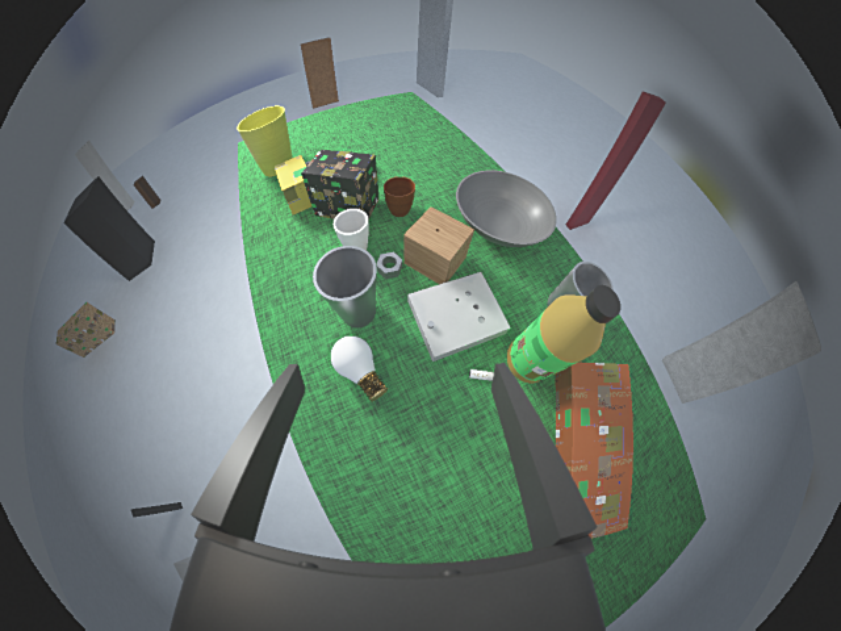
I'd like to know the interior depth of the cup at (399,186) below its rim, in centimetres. around 4.9 cm
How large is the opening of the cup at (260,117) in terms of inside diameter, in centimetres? around 9.4 cm
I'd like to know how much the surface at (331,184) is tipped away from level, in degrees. around 90 deg
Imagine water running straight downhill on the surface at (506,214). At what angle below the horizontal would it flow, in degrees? around 1 deg
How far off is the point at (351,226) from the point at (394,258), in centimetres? around 8.0 cm
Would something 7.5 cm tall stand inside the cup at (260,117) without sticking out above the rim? yes
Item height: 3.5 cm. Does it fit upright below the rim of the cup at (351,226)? yes
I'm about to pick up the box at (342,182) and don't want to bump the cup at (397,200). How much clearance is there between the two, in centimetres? around 1.8 cm
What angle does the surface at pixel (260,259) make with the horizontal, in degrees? around 0 deg
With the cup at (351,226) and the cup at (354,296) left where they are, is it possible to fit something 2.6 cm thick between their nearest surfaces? yes
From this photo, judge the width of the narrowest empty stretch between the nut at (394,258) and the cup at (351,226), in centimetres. around 2.5 cm
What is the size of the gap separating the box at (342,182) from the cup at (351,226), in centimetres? around 2.8 cm
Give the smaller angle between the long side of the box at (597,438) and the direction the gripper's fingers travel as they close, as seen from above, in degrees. around 84 deg
